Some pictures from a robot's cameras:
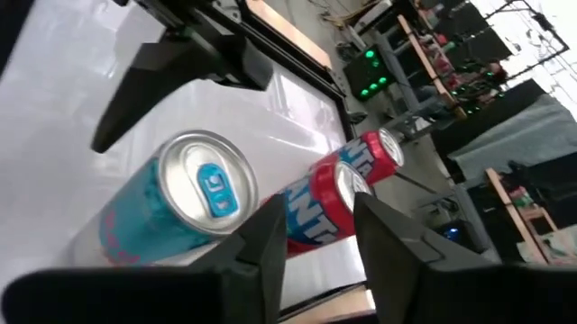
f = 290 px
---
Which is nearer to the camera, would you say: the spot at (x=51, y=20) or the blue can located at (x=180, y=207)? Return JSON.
{"result": "blue can located at (x=180, y=207)"}
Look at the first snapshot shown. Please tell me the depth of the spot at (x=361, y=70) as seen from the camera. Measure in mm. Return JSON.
{"result_mm": 3437}
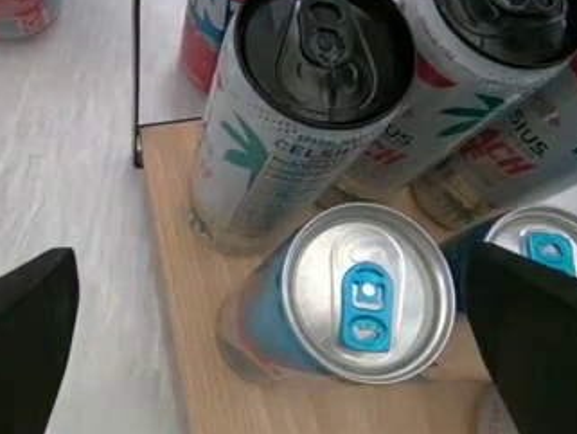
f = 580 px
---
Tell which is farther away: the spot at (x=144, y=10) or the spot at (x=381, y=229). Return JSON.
{"result": "spot at (x=144, y=10)"}
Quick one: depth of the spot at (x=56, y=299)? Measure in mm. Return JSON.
{"result_mm": 90}
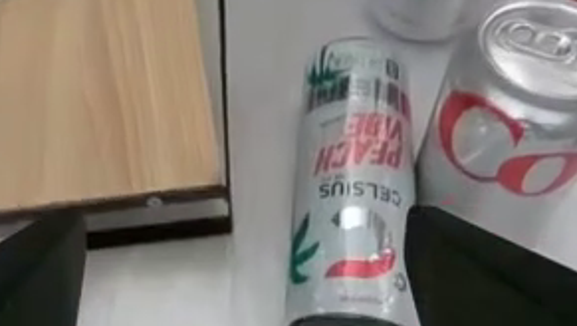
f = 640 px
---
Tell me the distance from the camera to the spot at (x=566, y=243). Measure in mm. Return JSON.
{"result_mm": 345}
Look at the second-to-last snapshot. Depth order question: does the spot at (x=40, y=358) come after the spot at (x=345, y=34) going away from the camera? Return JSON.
{"result": false}
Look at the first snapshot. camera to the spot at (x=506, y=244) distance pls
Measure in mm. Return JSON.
{"result_mm": 2855}
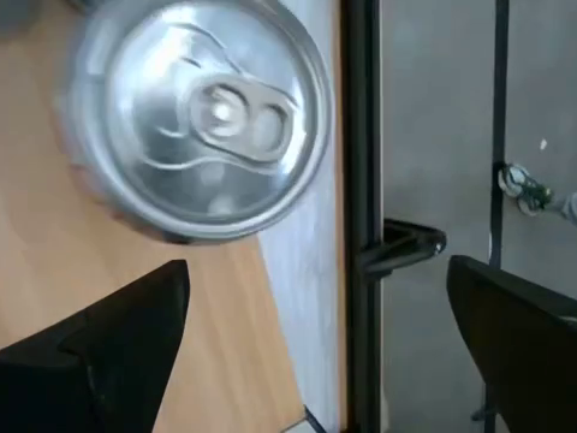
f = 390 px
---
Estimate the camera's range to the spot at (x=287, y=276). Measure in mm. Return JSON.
{"result_mm": 286}
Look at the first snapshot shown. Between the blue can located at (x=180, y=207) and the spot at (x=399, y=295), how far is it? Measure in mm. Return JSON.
{"result_mm": 86}
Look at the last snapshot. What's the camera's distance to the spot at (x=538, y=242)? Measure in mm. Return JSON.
{"result_mm": 1857}
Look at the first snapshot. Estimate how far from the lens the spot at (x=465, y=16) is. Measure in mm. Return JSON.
{"result_mm": 3500}
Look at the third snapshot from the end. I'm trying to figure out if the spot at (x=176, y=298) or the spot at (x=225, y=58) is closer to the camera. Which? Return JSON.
{"result": "spot at (x=225, y=58)"}
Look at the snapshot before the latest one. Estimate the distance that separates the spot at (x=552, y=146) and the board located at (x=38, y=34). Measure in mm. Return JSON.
{"result_mm": 266}
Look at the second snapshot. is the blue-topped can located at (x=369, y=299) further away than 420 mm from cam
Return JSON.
{"result": false}
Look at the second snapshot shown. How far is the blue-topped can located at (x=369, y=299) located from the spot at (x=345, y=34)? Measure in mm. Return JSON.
{"result_mm": 76}
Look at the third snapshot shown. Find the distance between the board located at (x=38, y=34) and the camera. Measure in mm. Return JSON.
{"result_mm": 350}
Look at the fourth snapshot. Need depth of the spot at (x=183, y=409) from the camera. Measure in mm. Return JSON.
{"result_mm": 216}
